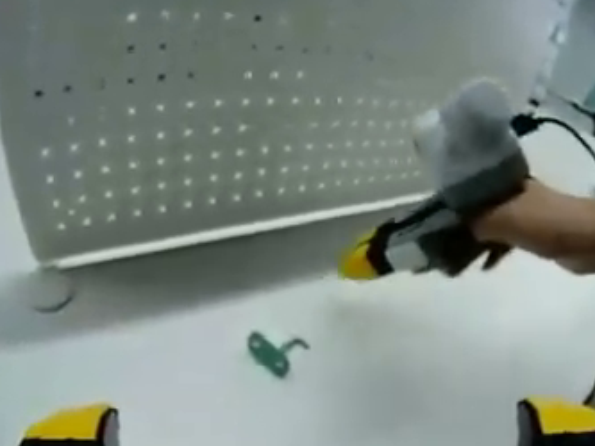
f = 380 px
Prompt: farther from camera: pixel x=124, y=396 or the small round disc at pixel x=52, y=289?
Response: The small round disc at pixel x=52, y=289

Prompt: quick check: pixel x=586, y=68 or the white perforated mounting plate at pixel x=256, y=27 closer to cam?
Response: The white perforated mounting plate at pixel x=256, y=27

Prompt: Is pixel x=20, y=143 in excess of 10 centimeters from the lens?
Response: Yes

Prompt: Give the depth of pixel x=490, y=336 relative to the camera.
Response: 34 centimeters

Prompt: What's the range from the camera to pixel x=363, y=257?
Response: 29 centimeters

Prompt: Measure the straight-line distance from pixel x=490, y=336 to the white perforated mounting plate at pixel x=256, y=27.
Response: 37 centimeters

